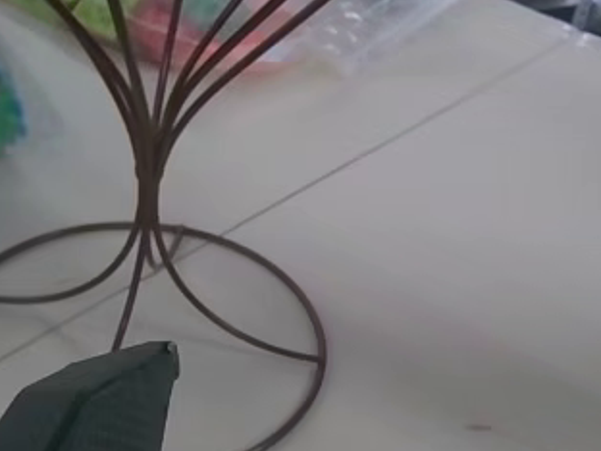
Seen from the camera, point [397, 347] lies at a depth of 34.0 centimetres.
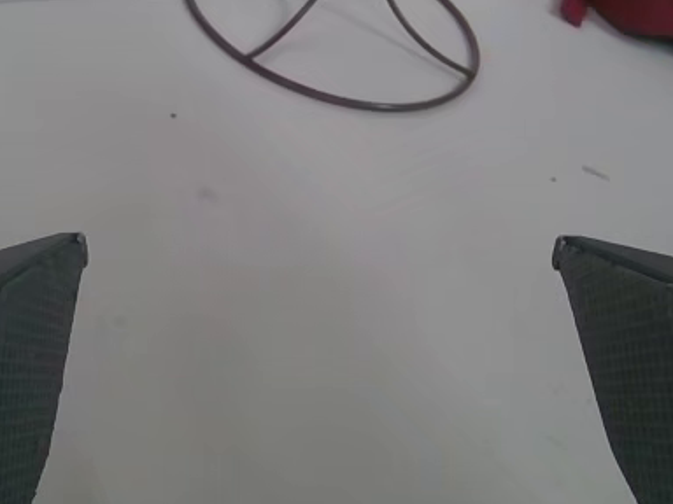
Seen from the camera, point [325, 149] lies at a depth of 27.6 centimetres.
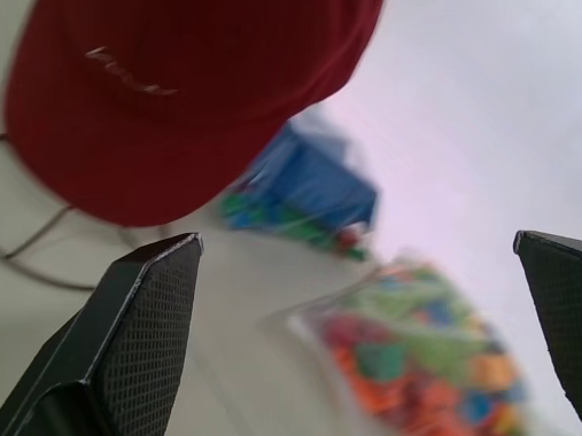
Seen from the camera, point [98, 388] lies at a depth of 5.9 centimetres.
